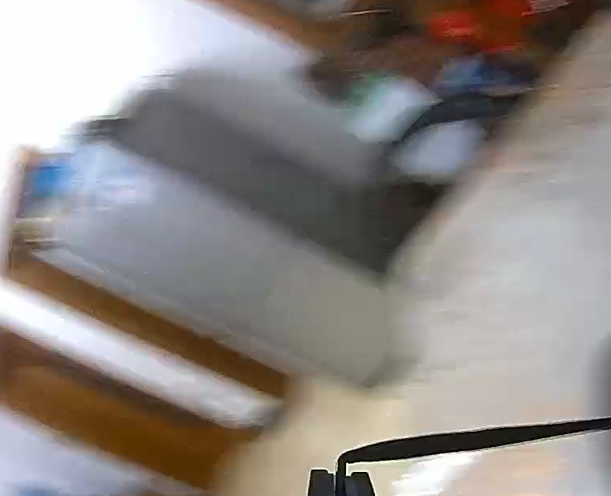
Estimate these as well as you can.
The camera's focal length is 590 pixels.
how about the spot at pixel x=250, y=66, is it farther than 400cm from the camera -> No
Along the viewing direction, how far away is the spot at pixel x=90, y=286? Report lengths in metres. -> 3.158
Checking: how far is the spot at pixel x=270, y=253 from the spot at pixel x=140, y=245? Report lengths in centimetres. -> 47.2
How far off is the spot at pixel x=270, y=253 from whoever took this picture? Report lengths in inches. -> 82.3
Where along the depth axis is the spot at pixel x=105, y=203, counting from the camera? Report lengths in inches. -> 80.0
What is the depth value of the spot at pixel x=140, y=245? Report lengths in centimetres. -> 211.3
